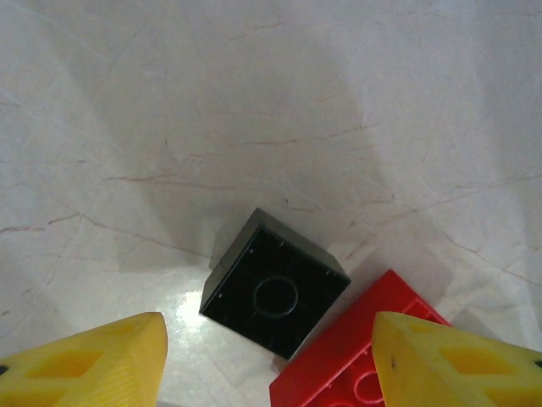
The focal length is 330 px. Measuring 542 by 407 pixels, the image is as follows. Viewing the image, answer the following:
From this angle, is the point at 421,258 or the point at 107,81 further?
the point at 421,258

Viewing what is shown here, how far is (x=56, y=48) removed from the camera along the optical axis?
9.5 cm

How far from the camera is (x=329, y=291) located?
0.096 metres

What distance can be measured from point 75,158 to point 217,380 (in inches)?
3.73

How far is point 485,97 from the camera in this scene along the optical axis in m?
0.108

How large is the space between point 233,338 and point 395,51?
0.113 m

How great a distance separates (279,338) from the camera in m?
0.099

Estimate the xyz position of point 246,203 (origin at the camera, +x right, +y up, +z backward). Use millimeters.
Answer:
(-6, 1, -111)

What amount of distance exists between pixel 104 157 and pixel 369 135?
0.085m

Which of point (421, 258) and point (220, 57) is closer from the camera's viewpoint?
point (220, 57)

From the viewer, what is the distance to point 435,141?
111mm

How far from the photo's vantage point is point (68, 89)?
98 millimetres

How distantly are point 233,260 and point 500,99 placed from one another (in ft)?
0.334

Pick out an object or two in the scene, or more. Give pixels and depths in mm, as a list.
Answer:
- red brick (356, 365): 106 mm
- black brick (275, 292): 95 mm

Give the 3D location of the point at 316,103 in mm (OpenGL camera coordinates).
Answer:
(16, 32, -105)

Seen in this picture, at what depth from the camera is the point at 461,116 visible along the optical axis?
4.30 inches

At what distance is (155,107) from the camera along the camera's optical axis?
3.98 inches
